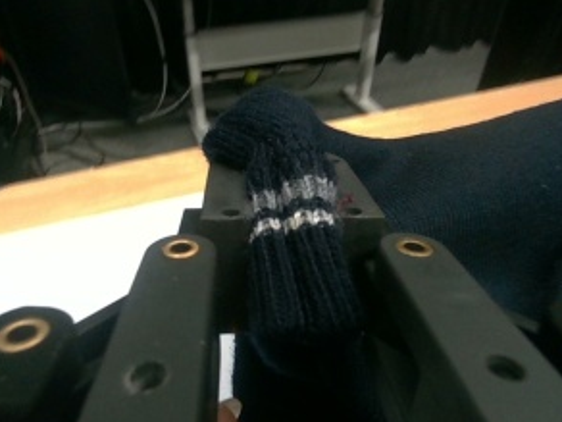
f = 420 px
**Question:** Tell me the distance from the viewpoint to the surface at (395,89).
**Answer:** The surface at (395,89) sits about 2.04 m away.

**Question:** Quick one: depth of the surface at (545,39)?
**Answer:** Maybe 1.23 m.

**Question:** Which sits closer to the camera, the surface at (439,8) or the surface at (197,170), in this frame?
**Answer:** The surface at (197,170) is nearer.

